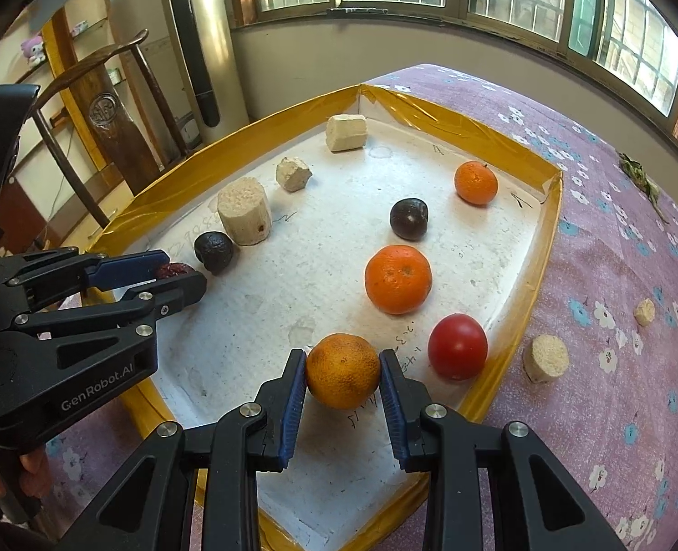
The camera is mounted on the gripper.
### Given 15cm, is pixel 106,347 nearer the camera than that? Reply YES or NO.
YES

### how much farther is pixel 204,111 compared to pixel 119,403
127.3cm

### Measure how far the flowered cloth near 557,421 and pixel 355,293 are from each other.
14.5cm

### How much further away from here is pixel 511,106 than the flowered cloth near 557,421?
22.3cm

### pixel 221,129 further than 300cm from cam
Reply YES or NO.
NO

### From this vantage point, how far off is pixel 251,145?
21.1cm

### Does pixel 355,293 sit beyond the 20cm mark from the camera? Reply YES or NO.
NO

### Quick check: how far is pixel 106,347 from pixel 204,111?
185.8cm

